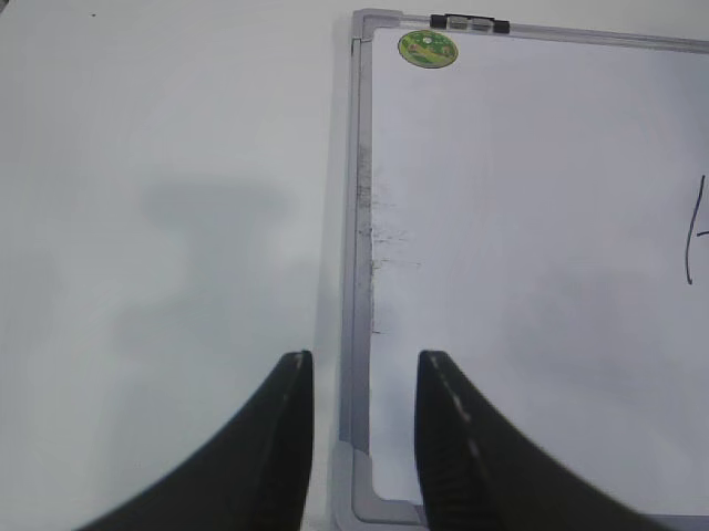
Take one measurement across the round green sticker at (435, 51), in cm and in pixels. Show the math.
True span ≈ 5.3 cm
Edge pixels: (400, 40), (455, 58)
Span in pixels = √((455 - 400)² + (58 - 40)²) = 58 px
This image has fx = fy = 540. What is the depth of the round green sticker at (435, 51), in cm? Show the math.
Distance = focal length · true span / span in pixels = 540 · 5.3 / 58 = 49.3 cm
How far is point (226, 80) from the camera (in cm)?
46.7
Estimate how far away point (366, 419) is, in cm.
30.6
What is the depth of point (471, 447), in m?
0.080
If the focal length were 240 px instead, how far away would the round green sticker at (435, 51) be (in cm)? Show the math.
Distance = focal length · true span / span in pixels = 240 · 5.3 / 58 = 21.9 cm
